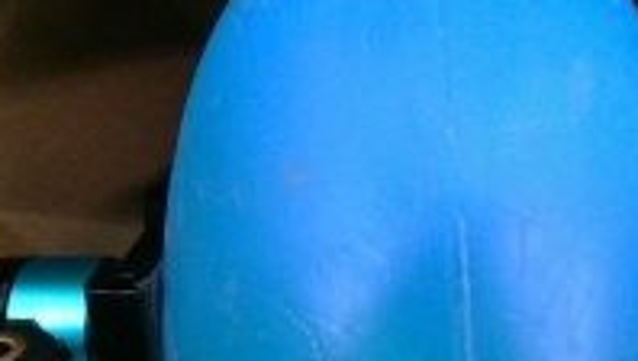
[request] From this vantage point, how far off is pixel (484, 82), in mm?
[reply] 76 mm.
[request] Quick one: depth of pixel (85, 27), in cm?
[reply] The camera is 16.5 cm from pixel (85, 27).
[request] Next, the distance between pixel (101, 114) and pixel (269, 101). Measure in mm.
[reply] Straight line: 72 mm.
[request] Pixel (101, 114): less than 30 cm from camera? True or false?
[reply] true
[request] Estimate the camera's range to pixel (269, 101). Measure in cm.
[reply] 7.9 cm from the camera.
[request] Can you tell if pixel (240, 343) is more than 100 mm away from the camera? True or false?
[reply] false
